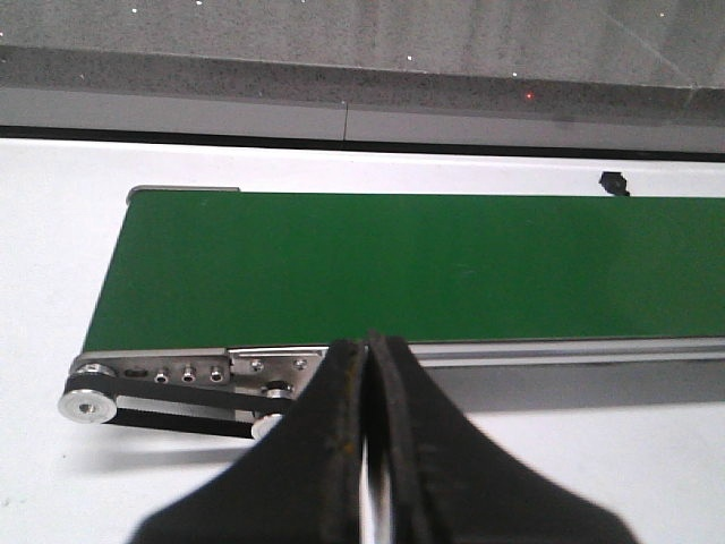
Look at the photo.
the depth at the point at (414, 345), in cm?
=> 32.7
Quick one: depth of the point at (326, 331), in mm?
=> 326
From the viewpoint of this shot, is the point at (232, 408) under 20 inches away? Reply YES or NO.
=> YES
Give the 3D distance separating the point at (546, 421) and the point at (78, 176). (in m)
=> 0.458
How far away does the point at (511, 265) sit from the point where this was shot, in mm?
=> 386
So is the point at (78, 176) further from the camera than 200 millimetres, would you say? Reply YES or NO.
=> YES
